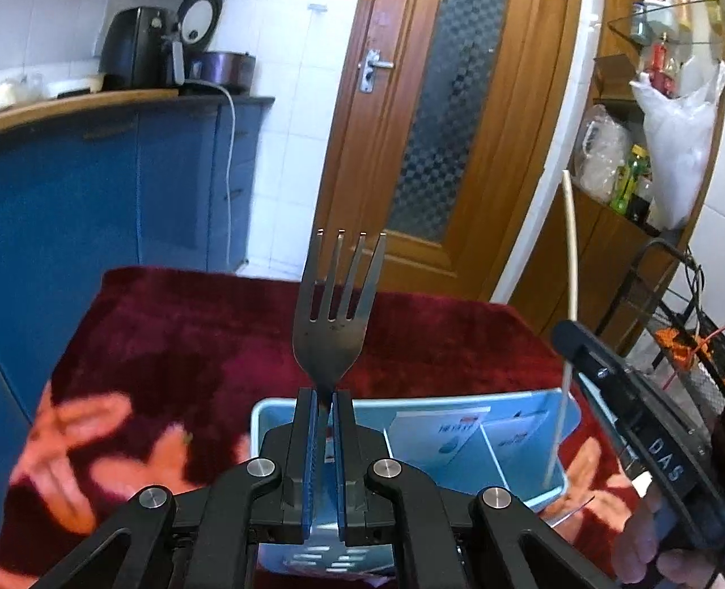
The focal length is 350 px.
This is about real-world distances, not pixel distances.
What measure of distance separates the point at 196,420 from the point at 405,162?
1270 mm

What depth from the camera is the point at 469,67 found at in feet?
3.557

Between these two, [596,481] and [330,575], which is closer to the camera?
[330,575]

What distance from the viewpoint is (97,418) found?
7.81 inches

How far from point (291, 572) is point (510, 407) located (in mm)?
162

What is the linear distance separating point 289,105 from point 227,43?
0.407 m

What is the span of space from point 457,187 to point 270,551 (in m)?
1.395

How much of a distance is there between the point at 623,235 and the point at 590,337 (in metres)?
0.851

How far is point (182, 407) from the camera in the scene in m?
0.237

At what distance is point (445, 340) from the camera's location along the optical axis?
40.5 centimetres

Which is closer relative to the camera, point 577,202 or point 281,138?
point 577,202

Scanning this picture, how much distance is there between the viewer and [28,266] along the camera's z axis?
1.257ft

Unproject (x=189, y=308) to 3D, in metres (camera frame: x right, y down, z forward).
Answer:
(-0.182, 0.013, 0.337)

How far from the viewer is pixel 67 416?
0.185 metres

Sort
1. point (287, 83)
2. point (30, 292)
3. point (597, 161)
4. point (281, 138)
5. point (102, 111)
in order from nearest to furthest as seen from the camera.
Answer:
point (30, 292) → point (102, 111) → point (597, 161) → point (287, 83) → point (281, 138)

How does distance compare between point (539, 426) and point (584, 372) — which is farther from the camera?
point (539, 426)

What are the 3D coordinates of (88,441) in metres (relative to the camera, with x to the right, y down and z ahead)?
(-0.197, 0.106, 0.179)

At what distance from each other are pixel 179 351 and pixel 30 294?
1.383ft

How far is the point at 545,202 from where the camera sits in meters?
1.268

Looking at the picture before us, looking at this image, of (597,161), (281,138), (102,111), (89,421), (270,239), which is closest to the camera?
(89,421)

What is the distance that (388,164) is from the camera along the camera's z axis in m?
1.308

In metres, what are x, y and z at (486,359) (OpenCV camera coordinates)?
(0.149, 0.075, 0.394)

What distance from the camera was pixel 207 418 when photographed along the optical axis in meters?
0.238
